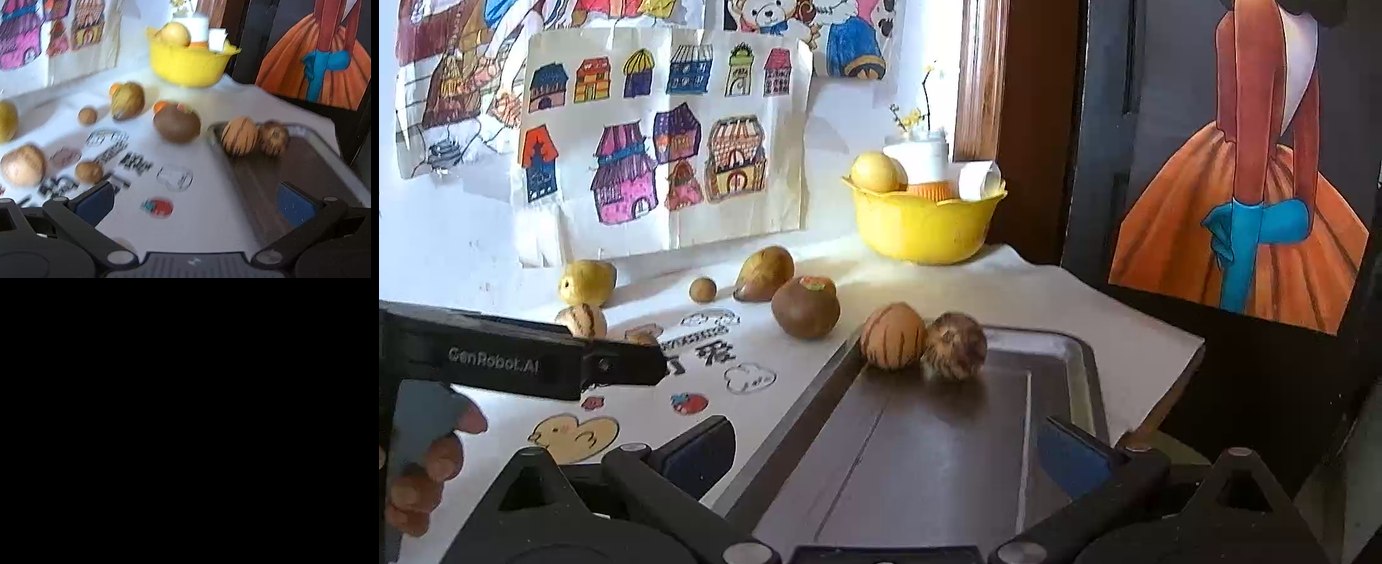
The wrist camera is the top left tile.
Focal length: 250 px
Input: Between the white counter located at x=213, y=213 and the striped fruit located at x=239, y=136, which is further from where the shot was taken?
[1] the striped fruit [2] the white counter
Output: [1] the striped fruit
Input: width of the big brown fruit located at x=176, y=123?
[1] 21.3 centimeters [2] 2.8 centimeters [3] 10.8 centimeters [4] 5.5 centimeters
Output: [4] 5.5 centimeters
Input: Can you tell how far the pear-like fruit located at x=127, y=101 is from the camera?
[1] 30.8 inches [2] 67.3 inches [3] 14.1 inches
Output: [3] 14.1 inches
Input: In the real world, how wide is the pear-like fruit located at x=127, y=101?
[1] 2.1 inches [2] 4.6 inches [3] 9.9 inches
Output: [1] 2.1 inches
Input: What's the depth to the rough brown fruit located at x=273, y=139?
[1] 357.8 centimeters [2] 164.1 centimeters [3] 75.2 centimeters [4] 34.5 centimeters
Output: [4] 34.5 centimeters
